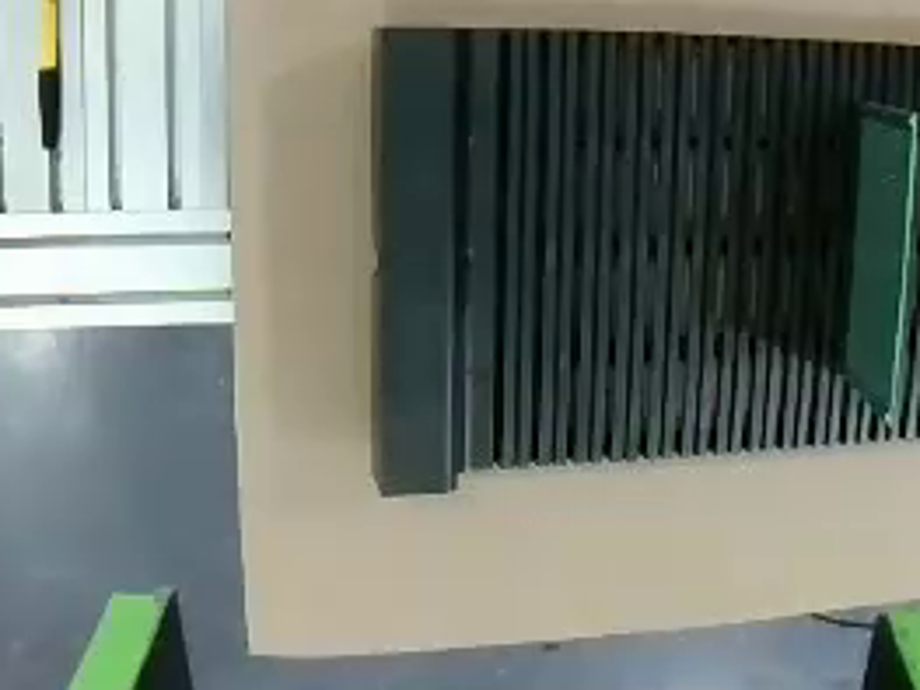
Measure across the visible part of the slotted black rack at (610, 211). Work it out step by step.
Physical size ≈ 17.4 cm
Opposite edges: (850, 43), (850, 439)
Size in the image = 439 - 43 = 396 px
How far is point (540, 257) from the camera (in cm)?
49.2
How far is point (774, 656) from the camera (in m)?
1.652
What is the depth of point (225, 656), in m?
1.472
